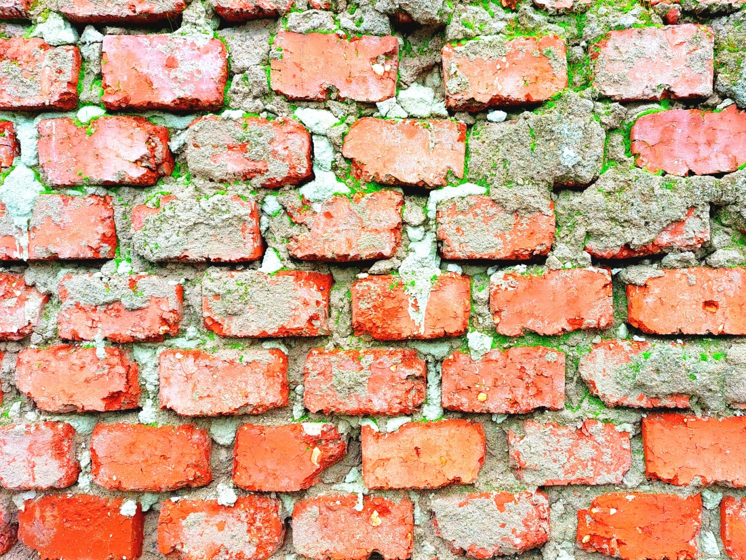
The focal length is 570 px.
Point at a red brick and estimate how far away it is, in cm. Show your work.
Location: (104, 152)
Opposite edges: (39, 150), (169, 152)
Span in the image = sqrt((169 - 39)^2 + (152 - 150)^2) = 130 px
Real span: about 12.5 cm
Distance = focal length * real span / span in the image = 570 * 12.5 / 130 = 54.8 cm
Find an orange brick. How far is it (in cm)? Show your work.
Location: (222, 381)
Opposite edges: (159, 384), (286, 380)
Span in the image = sqrt((286 - 159)^2 + (384 - 380)^2) = 127 px
Real span: about 12.0 cm
Distance = focal length * real span / span in the image = 570 * 12.0 / 127 = 53.9 cm
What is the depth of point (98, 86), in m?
0.561
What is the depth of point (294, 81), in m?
0.548
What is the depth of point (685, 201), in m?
0.543
